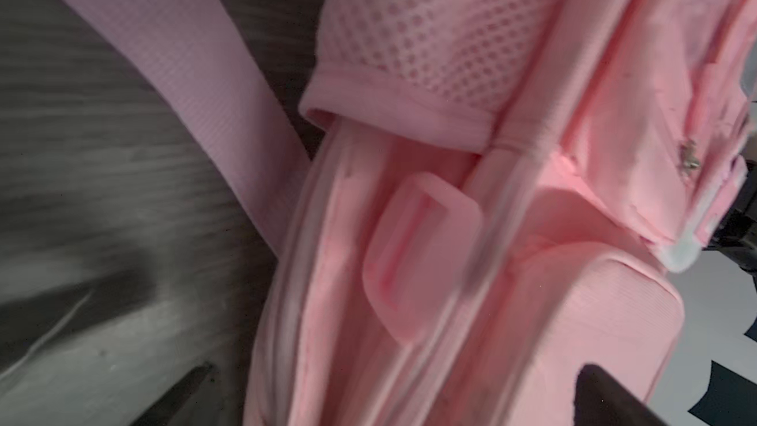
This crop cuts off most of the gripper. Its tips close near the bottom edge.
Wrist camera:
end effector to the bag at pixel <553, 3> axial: 0.03m
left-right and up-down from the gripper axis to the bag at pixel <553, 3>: 0.04m to the right / 0.08m up
